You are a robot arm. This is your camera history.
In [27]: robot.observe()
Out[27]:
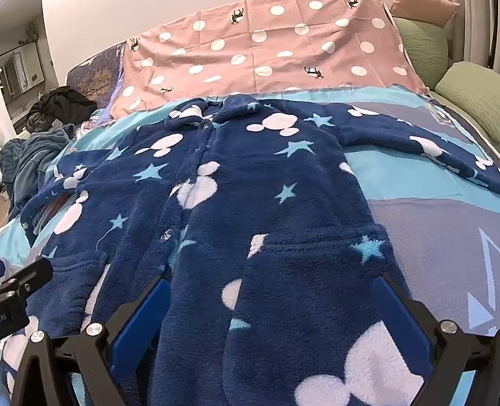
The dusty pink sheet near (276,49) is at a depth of 37 inches.
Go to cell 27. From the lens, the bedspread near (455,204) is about 9 inches away.
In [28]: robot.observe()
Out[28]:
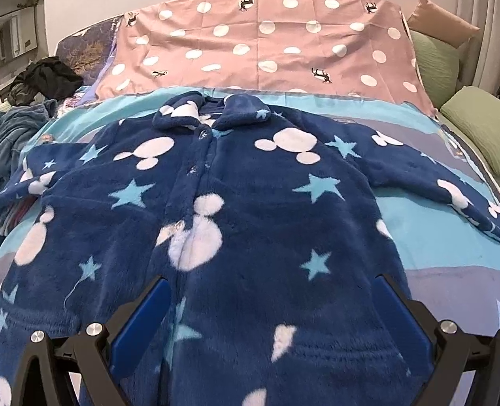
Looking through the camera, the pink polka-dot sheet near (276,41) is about 34 inches away.
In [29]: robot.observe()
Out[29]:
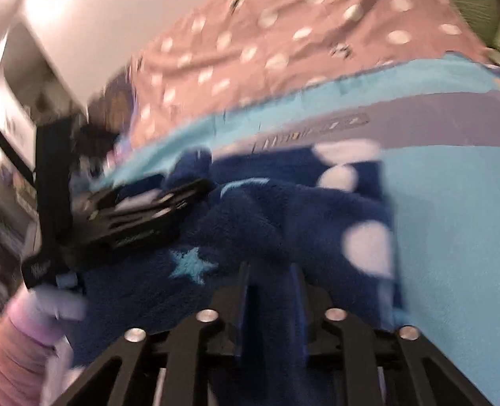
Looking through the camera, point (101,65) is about 47 inches away.
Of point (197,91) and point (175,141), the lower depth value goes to point (175,141).
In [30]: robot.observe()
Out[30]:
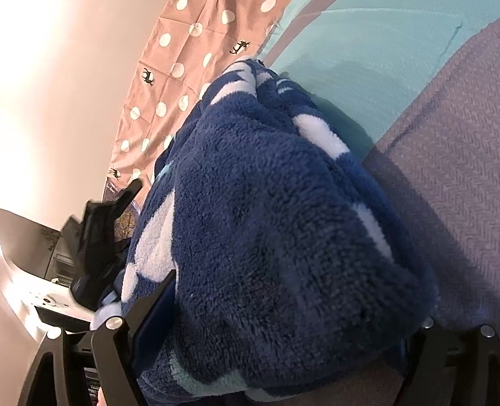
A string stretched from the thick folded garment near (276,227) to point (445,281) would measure 3 inches.
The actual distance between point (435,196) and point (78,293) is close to 12 inches.
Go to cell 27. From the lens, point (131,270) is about 7 inches away.
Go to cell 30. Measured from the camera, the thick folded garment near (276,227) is 3 inches away.
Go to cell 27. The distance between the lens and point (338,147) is 11 inches.
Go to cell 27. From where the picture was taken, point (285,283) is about 6 inches away.
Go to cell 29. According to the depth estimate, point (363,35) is 22 inches from the camera.
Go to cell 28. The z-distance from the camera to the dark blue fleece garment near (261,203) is 9 inches.
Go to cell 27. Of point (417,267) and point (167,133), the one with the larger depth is point (167,133).
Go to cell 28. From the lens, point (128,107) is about 25 inches away.
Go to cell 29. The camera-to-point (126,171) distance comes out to 30 inches.
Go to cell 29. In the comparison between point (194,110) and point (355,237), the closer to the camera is point (355,237).
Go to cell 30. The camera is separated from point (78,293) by 8 inches.
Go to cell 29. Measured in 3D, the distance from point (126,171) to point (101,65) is 43 inches.
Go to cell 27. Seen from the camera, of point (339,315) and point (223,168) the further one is point (223,168).
